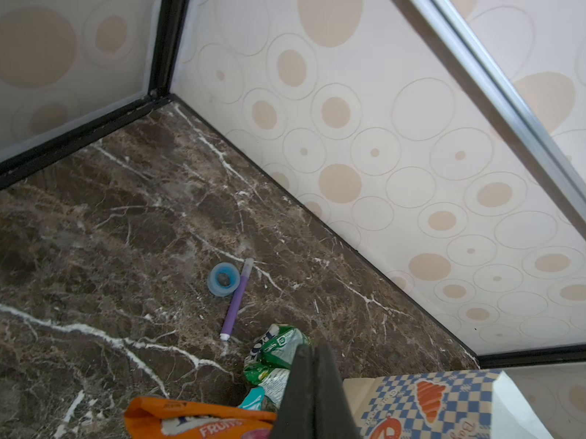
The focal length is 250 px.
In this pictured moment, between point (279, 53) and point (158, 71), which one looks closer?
point (279, 53)

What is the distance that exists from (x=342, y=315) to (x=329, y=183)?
0.288m

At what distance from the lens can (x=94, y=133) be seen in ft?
1.450

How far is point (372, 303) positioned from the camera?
0.602 m

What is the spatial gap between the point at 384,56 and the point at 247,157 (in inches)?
14.00

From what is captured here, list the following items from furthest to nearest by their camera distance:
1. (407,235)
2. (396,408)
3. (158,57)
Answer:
1. (407,235)
2. (158,57)
3. (396,408)

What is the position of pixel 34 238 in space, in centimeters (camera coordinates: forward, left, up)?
(33.2, 32.0, -2.2)

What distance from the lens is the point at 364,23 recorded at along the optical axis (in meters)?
0.381

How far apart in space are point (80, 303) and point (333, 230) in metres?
0.521

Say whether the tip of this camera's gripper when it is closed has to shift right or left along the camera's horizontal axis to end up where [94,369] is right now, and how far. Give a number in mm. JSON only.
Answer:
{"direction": "left", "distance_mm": 237}

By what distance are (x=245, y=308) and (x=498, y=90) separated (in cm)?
51.5

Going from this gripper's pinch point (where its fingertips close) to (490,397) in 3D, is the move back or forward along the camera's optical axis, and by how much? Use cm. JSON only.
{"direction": "forward", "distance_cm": 14.3}

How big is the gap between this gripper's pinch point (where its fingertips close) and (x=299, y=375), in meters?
0.020

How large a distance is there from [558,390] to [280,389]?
816 millimetres

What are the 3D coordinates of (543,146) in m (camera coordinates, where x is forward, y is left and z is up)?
(0.358, -0.398, 0.109)

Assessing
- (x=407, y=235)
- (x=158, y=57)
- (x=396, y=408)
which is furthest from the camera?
(x=407, y=235)

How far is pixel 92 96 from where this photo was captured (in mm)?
461

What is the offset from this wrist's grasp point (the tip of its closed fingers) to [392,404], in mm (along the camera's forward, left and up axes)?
(228, -129, -183)

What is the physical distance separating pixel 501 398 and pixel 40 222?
2.058 feet

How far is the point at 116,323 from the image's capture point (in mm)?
335

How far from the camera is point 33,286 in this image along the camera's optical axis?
0.312m

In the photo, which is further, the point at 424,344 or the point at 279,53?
the point at 424,344

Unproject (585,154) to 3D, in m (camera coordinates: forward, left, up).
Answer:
(0.367, -0.484, 0.101)

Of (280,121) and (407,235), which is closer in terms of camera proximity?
(280,121)

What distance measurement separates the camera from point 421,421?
267 millimetres

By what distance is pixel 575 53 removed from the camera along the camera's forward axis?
0.309 m

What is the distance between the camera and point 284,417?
0.061m
